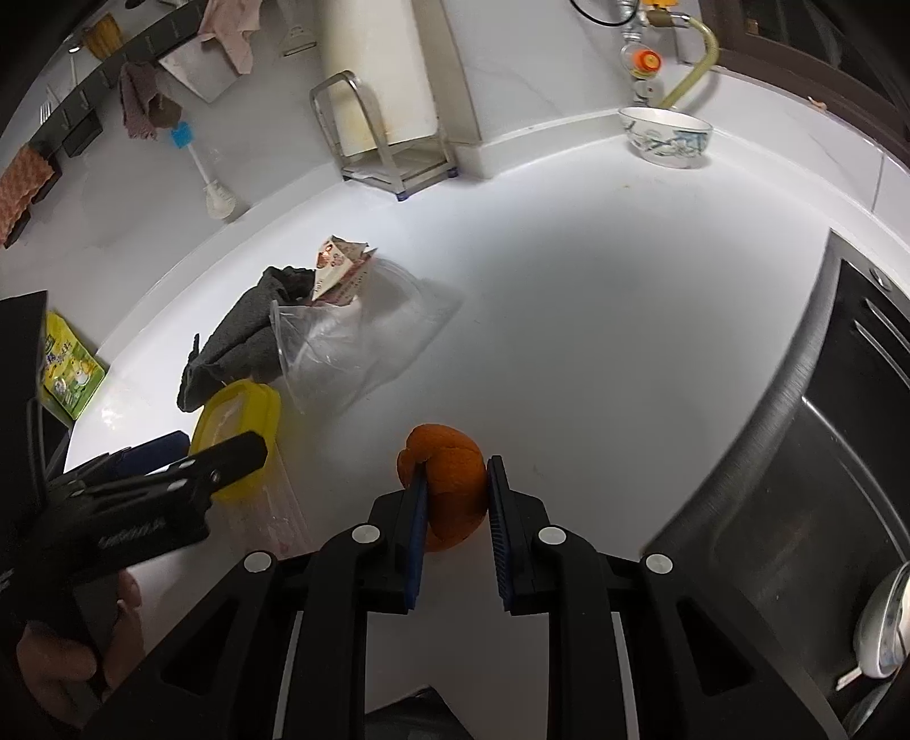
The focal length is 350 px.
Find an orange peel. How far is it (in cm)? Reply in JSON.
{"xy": [453, 484], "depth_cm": 10.3}
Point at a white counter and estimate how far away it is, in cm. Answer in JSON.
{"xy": [569, 319], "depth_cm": 18.9}
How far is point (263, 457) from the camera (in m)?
0.15
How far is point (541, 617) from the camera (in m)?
0.11
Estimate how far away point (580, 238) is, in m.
0.23
